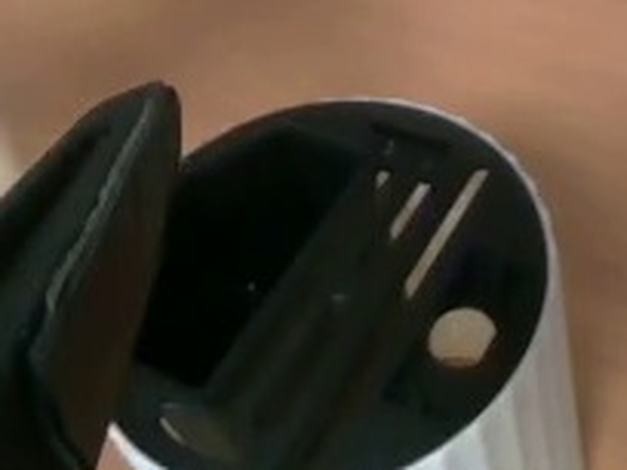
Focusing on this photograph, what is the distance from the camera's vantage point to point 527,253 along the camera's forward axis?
306mm

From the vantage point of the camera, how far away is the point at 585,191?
0.573 metres

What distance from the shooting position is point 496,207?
1.039 ft

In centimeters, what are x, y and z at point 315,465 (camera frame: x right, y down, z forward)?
(0.2, 6.3, 28.8)

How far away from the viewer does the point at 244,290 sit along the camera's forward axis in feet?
1.103

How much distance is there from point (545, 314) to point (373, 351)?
52 mm

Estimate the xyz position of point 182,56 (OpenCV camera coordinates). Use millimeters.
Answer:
(-92, -130, 739)

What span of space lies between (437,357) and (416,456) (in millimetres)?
31

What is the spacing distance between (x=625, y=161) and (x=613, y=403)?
16.3 cm

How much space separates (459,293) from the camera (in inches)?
12.09

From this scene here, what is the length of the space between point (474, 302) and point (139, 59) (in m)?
0.499

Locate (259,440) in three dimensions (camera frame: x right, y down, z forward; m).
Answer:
(-0.014, 0.057, 0.296)

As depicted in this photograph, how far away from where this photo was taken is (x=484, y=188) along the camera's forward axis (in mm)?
320

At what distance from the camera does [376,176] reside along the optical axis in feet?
1.107

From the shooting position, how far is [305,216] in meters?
0.343

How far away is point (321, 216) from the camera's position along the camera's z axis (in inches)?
13.35

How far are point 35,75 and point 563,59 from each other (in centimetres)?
38.3
